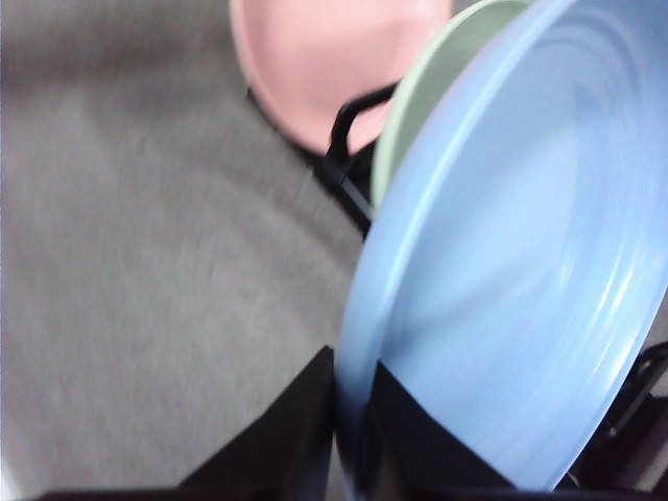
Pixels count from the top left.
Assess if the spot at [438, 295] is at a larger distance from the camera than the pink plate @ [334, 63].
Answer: No.
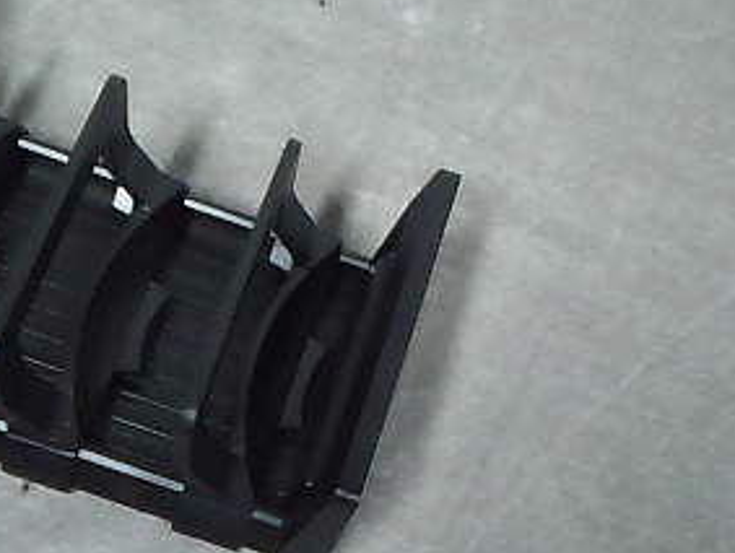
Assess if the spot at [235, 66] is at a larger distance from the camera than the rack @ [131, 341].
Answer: Yes.
